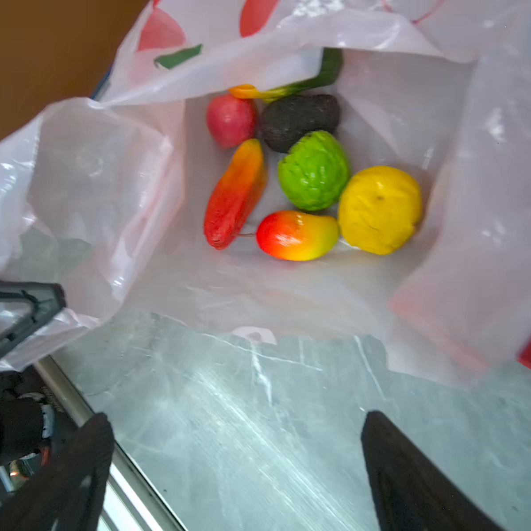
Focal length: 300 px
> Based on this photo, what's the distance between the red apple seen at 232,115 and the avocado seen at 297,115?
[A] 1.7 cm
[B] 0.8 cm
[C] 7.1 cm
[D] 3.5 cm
C
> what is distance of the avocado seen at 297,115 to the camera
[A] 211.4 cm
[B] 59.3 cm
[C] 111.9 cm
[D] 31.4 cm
D
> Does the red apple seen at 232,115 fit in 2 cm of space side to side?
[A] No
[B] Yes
A
